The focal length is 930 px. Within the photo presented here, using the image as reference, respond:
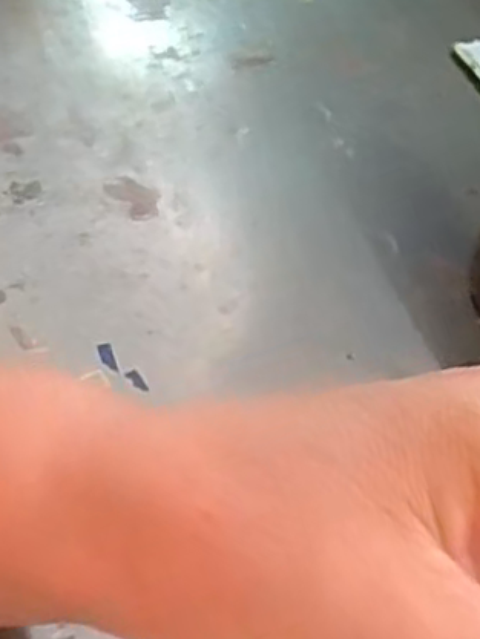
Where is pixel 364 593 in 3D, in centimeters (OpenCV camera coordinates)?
(2.1, 4.5, 16.8)

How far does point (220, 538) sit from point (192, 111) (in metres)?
0.546

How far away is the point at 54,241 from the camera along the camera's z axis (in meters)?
0.578

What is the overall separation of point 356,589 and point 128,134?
1.736 feet

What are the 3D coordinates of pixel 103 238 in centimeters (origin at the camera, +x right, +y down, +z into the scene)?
(-8.7, -5.2, 58.8)

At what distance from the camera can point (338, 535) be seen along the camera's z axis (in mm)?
170

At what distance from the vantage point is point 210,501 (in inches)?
7.09

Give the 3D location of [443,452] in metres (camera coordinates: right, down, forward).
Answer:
(0.036, 0.023, 0.174)

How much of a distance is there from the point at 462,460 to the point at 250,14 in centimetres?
66.6

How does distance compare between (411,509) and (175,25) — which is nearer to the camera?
(411,509)

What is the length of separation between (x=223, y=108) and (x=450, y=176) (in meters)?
0.173

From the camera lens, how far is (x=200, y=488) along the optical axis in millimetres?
182

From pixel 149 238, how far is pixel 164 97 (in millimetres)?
150

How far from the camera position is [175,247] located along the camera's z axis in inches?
23.65

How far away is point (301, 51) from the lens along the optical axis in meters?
0.745

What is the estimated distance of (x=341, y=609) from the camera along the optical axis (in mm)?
169

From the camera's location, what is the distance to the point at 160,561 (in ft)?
0.593

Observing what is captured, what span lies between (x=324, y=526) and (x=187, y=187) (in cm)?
48.1

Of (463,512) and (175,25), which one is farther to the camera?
(175,25)

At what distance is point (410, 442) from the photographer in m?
0.177
